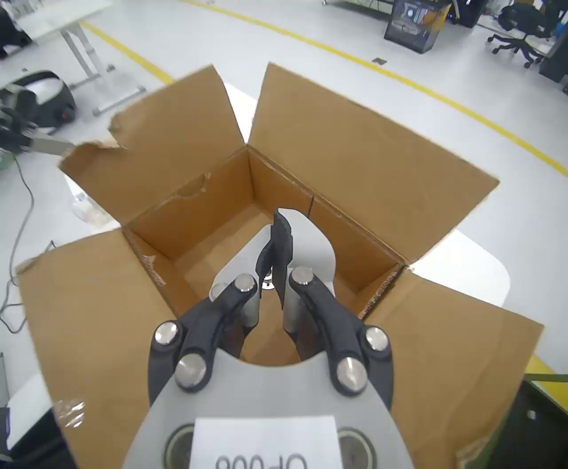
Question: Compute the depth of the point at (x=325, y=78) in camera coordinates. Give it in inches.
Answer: 70.1 in

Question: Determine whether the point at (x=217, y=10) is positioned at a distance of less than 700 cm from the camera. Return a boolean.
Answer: True

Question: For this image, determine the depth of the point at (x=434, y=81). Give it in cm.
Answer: 175.4 cm

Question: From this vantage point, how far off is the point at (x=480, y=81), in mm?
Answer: 1767 mm

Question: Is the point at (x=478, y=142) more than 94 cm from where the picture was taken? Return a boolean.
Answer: True

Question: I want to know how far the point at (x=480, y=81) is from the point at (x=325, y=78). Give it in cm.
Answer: 148.9 cm

